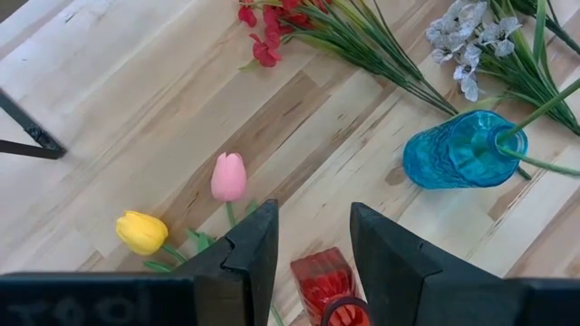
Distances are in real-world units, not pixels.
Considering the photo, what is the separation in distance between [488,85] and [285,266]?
0.299 m

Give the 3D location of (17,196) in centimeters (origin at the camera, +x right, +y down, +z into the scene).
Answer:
(-27.2, 3.1, 28.8)

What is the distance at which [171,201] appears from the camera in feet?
0.973

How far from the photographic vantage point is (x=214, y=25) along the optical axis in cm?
31.7

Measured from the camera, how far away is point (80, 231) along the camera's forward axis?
11.35 inches

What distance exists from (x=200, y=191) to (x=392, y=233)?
251 mm

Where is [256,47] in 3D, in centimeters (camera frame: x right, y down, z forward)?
(-3.5, -11.9, 29.4)

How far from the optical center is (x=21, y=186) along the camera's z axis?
0.948ft

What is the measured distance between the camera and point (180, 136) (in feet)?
0.996

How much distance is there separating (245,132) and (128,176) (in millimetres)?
126

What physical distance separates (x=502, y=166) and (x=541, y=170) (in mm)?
152

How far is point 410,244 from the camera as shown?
2.85 inches

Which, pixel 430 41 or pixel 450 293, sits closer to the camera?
pixel 450 293

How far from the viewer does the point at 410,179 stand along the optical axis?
31.3 centimetres

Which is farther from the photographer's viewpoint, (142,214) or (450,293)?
(142,214)

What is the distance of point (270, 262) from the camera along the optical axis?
82mm

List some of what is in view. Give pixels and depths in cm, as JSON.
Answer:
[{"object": "red vase", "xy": [329, 281], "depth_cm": 22.5}]

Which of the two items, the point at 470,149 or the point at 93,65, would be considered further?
the point at 93,65
